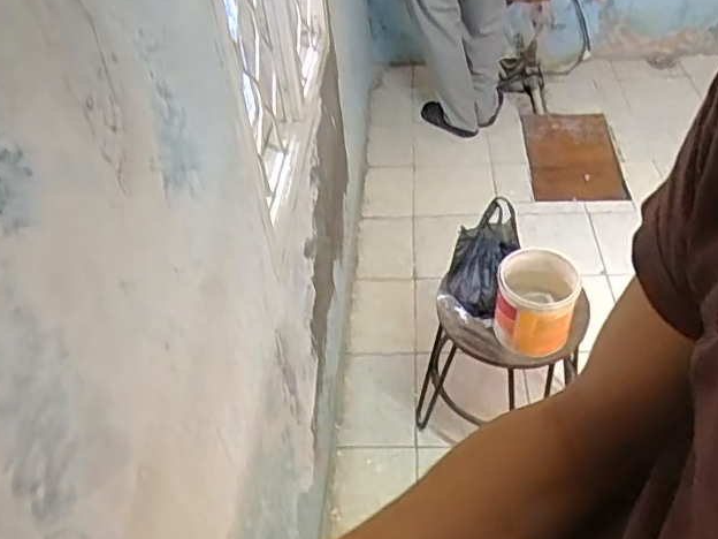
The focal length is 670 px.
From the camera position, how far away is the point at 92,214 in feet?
1.774

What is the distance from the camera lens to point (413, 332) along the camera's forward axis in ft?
6.452

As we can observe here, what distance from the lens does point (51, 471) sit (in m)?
0.485

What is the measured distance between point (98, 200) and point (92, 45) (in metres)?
0.125

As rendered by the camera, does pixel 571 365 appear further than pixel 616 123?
No

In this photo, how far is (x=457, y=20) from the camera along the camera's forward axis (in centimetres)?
244.1

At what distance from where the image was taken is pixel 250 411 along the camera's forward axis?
994 mm

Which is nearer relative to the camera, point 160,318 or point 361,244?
point 160,318

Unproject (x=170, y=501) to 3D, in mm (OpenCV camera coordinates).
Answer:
(-198, 243, 716)

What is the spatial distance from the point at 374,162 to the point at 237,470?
72.45 inches

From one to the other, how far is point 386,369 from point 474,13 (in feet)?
4.819

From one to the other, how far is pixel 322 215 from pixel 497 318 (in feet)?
1.693

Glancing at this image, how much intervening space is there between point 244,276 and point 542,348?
25.63 inches

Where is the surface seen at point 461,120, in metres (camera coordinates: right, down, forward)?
(0.436, -0.634, 2.815)

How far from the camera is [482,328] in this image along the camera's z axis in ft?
4.651

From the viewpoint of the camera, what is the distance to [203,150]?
787mm

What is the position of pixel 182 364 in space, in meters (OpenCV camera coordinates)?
(-0.193, 0.103, 0.739)

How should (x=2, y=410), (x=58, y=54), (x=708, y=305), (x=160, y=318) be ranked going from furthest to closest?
(x=160, y=318), (x=58, y=54), (x=2, y=410), (x=708, y=305)

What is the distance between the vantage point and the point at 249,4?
3.839 ft

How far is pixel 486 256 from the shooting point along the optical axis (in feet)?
4.801

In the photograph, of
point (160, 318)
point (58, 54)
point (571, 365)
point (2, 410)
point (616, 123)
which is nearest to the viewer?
point (2, 410)

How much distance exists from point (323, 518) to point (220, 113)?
3.546 feet

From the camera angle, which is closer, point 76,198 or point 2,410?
point 2,410
